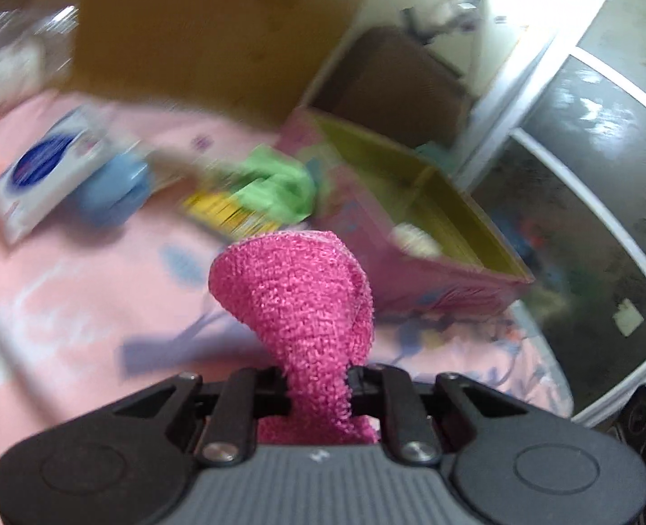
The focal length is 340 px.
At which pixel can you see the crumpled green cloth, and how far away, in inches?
(274, 189), 12.7 inches

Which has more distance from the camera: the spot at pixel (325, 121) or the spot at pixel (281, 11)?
The spot at pixel (325, 121).

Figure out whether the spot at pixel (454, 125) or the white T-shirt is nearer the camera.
This photo doesn't show any white T-shirt.

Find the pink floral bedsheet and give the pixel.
(63, 279)

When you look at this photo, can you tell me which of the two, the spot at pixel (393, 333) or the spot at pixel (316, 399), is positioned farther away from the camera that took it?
The spot at pixel (393, 333).

